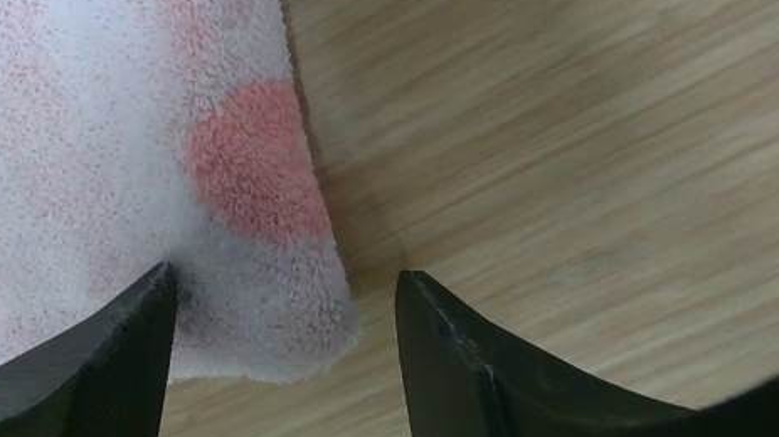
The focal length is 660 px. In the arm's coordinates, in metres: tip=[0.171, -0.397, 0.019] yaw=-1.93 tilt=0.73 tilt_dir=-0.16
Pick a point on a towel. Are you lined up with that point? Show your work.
Towel: at (32, 98)
Where the gripper would land if lowered straight down: (291, 287)
Offset right in the image ≈ -0.056 m
Offset up in the image ≈ 0.042 m
Image right, in the arm's axes = (cos(yaw), sin(yaw)) = (cos(-1.93), sin(-1.93)) = (-0.352, -0.936)
Image up, in the arm's axes = (-sin(yaw), cos(yaw)) = (0.936, -0.352)
Move = offset right × image right + offset up × image up = -0.056 × (-0.352, -0.936) + 0.042 × (0.936, -0.352) = (0.059, 0.038) m
Target = tip + move = (0.171, -0.397) + (0.059, 0.038) = (0.230, -0.359) m
Distance to move = √(0.059² + 0.038²) = 0.070 m
Lined up (within 0.02 m)? 0.070 ≥ 0.02, so no
